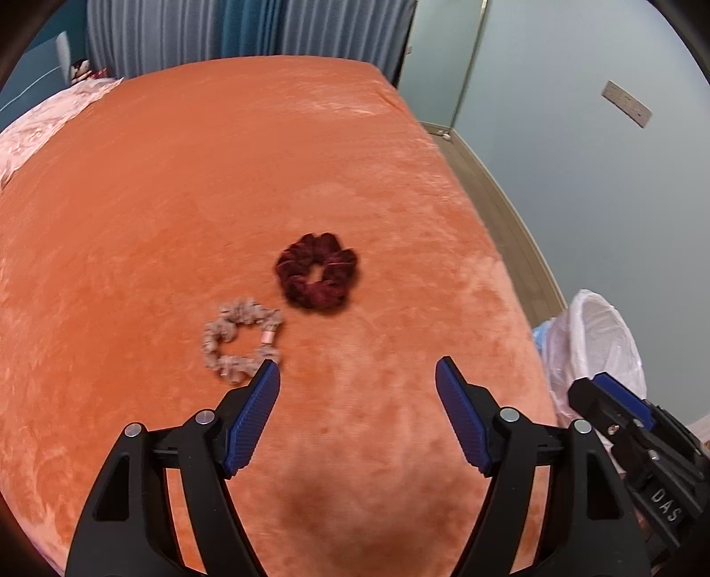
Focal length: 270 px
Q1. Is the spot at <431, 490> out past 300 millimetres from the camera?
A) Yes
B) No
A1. B

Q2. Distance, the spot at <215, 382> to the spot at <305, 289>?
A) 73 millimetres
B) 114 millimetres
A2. B

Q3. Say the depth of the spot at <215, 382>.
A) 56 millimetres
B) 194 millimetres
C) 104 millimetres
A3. B

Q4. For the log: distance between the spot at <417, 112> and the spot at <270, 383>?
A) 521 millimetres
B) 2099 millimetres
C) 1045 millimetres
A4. B

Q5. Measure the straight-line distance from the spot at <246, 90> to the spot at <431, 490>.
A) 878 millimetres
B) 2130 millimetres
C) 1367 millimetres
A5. A

